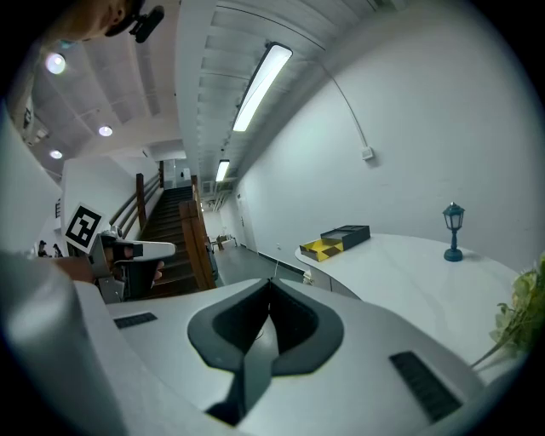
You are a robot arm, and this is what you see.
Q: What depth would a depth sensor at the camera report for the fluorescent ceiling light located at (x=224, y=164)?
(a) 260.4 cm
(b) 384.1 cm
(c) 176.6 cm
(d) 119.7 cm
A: a
